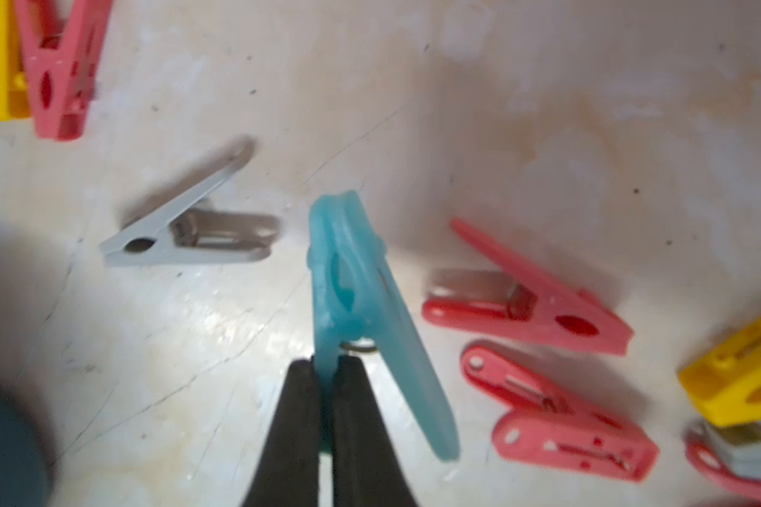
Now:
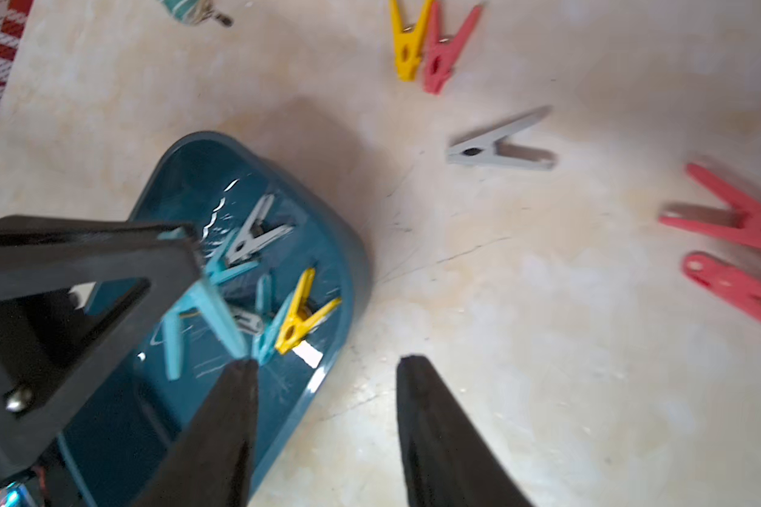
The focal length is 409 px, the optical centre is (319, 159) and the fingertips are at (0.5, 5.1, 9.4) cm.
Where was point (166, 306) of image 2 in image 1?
out of view
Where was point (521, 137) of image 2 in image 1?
[223, 197]
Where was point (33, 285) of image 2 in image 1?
out of view
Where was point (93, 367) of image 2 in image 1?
out of view
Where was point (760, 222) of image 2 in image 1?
[550, 307]
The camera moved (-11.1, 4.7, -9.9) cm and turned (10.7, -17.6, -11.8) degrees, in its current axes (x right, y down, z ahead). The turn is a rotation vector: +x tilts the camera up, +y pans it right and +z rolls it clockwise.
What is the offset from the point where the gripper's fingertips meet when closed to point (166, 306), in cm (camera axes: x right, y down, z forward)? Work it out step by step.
Same point in image 1: out of view, so can't triangulate
Depth ~ 14.6 cm
Right of the camera ~ -5.5 cm
Down from the camera ~ 4.9 cm
Offset = (right, down, depth) - fingertips = (-5.5, 4.9, 14.6) - (0.5, 5.1, 9.4) = (-6.0, -0.2, 5.2) cm
Would closing now pinch that exact spot? no
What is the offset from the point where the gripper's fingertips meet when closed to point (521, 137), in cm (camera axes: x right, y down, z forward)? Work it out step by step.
Same point in image 1: (223, 197)
Lens distortion: small
Corrected for the turn = (223, 197) rotated by (-10.7, 17.6, 11.8) degrees = (335, 266)
Disparity in x = 335 - 521 = -186 px
Pixels from centre = 335 - 319 = 16 px
Depth = (focal length * move right - pixels from centre * move ahead) / disparity = (409 * (-11.1) - 16 * (-9.9)) / (-186) = (-4539.9 - (-158.4)) / (-186) = -4381.5 / (-186) = 23.6 cm
Right of the camera = (x - centre x) * depth / focal length = (521 - 319) * 23.6 / 409 = 11.7 cm
Down from the camera = (y - centre y) * depth / focal length = (137 - 159) * 23.6 / 409 = -1.3 cm
Offset = (right, down, depth) - fingertips = (11.7, -1.3, 23.6) - (0.5, 5.1, 9.4) = (11.2, -6.4, 14.2) cm
Would closing now pinch that exact spot? no
